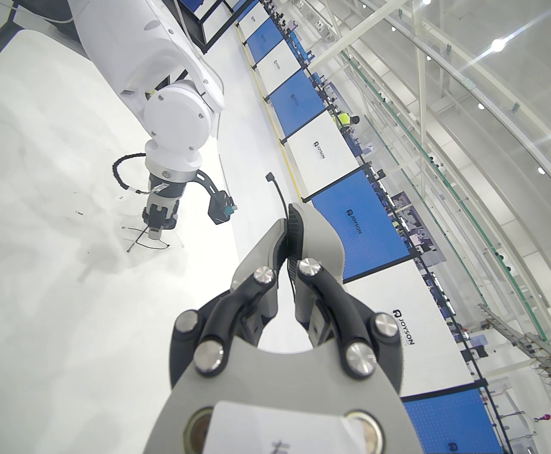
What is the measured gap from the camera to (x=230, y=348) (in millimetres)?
63

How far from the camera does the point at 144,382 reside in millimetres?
319

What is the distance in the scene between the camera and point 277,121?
4.810 metres

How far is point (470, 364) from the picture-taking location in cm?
209.7

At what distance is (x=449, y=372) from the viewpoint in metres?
2.086

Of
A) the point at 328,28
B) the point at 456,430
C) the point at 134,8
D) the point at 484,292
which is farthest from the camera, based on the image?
the point at 328,28

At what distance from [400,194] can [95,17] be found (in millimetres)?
5609

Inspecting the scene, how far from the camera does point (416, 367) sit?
228.0 cm

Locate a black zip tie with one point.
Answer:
[271,178]

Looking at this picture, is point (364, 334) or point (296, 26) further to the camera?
point (296, 26)

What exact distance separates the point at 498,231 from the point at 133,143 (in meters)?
6.056

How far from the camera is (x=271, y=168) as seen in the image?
11.224ft

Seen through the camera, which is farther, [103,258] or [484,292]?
[484,292]

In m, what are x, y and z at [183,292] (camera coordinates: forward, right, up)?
(0.454, -0.220, -0.162)

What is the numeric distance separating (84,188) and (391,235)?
3.099m

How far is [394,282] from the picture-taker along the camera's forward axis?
2.645 meters

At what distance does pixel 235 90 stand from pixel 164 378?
14.398ft

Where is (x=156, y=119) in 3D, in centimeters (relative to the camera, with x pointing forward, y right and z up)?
(23.5, -14.9, 12.1)
